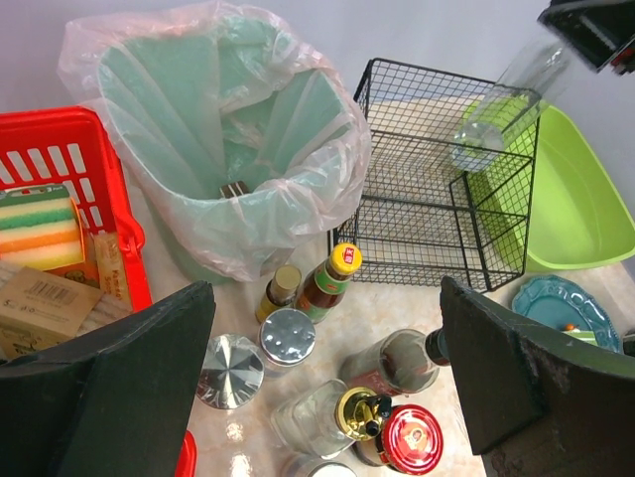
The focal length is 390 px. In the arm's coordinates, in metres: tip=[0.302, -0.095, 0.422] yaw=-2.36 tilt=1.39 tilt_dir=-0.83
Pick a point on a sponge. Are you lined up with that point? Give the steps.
Sponge: at (41, 233)
Spot straight below the gripper: (253, 406)
Offset right in the image: about -0.238 m
Offset up in the image: about 0.138 m
Image right, in the arm's axes = (cos(yaw), sin(yaw)) = (cos(-2.36), sin(-2.36)) = (-0.710, -0.704)
Image up, in the arm's axes = (-sin(yaw), cos(yaw)) = (0.704, -0.710)
Move = offset right * image right + offset up * image up = -0.238 * (-0.710, -0.704) + 0.138 * (0.704, -0.710) = (0.266, 0.070) m
New position = tip + move = (0.302, -0.095) + (0.266, 0.070) = (0.568, -0.025) m
Distance to move = sqrt(0.266^2 + 0.070^2) = 0.275 m
Lined up (within 0.02 m)? 0.275 >= 0.02, so no
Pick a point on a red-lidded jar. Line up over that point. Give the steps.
Red-lidded jar: at (409, 446)
Spot straight below the gripper: (253, 406)
Offset right in the image: about 0.151 m
Offset up in the image: about -0.046 m
Image right, in the arm's axes = (cos(yaw), sin(yaw)) = (cos(-2.36), sin(-2.36)) = (-0.710, -0.704)
Image up, in the arm's axes = (-sin(yaw), cos(yaw)) = (0.704, -0.710)
Move = offset right * image right + offset up * image up = 0.151 * (-0.710, -0.704) + (-0.046) * (0.704, -0.710) = (-0.140, -0.074) m
New position = tip + move = (0.302, -0.095) + (-0.140, -0.074) = (0.162, -0.169) m
Distance to move = sqrt((-0.140)^2 + (-0.074)^2) = 0.158 m
Lined up before moving (within 0.02 m)? 0.158 >= 0.02, so no
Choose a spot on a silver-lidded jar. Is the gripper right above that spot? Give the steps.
Silver-lidded jar: at (288, 332)
Spot straight below the gripper: (253, 406)
Offset right in the image: about 0.020 m
Offset up in the image: about 0.056 m
Image right, in the arm's axes = (cos(yaw), sin(yaw)) = (cos(-2.36), sin(-2.36)) = (-0.710, -0.704)
Image up, in the arm's axes = (-sin(yaw), cos(yaw)) = (0.704, -0.710)
Move = offset right * image right + offset up * image up = 0.020 * (-0.710, -0.704) + 0.056 * (0.704, -0.710) = (0.025, -0.054) m
New position = tip + move = (0.302, -0.095) + (0.025, -0.054) = (0.327, -0.149) m
Distance to move = sqrt(0.025^2 + (-0.054)^2) = 0.060 m
Lined up (within 0.02 m)? 0.060 >= 0.02, so no
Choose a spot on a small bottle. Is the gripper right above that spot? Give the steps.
Small bottle: at (322, 290)
Spot straight below the gripper: (253, 406)
Offset right in the image: about 0.060 m
Offset up in the image: about 0.112 m
Image right, in the arm's axes = (cos(yaw), sin(yaw)) = (cos(-2.36), sin(-2.36)) = (-0.710, -0.704)
Image up, in the arm's axes = (-sin(yaw), cos(yaw)) = (0.704, -0.710)
Move = offset right * image right + offset up * image up = 0.060 * (-0.710, -0.704) + 0.112 * (0.704, -0.710) = (0.036, -0.122) m
New position = tip + move = (0.302, -0.095) + (0.036, -0.122) = (0.338, -0.217) m
Distance to move = sqrt(0.036^2 + (-0.122)^2) = 0.127 m
Lined up (within 0.02 m)? 0.127 >= 0.02, so no
